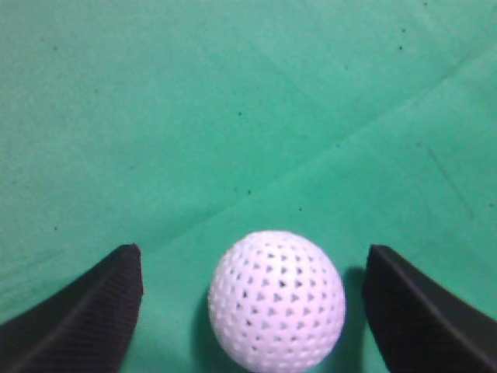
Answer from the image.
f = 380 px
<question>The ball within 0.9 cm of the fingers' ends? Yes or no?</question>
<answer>No.</answer>
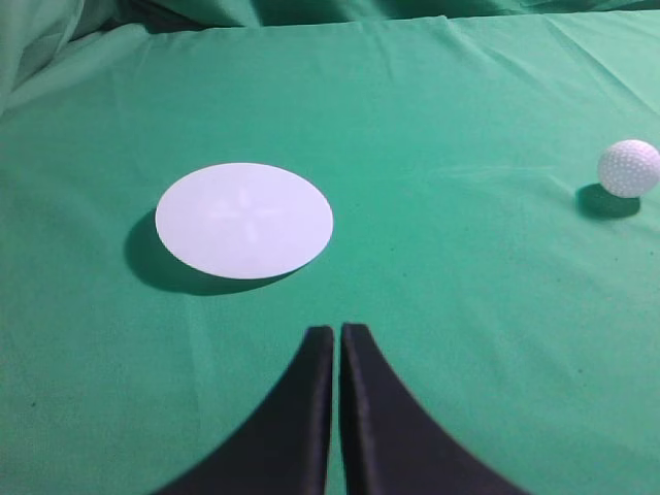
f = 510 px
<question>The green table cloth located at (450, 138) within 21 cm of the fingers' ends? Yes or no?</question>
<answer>No.</answer>
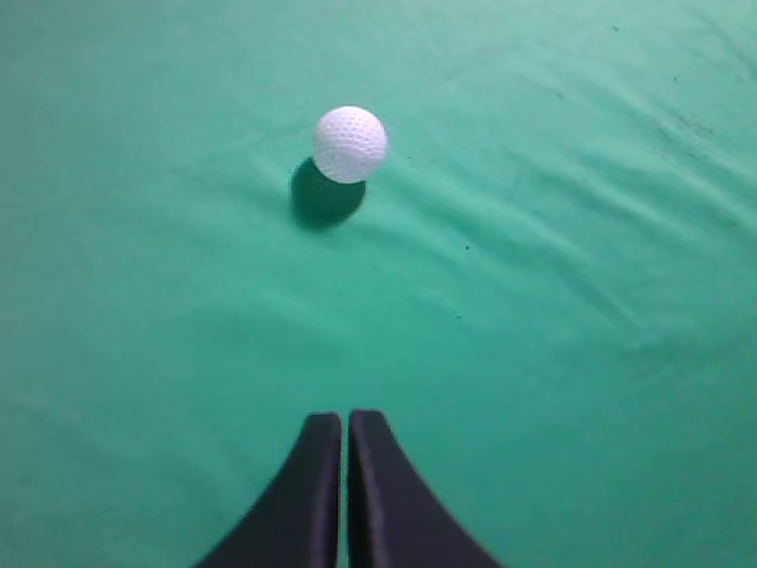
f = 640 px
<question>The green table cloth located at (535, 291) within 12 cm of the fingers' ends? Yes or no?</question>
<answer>No.</answer>
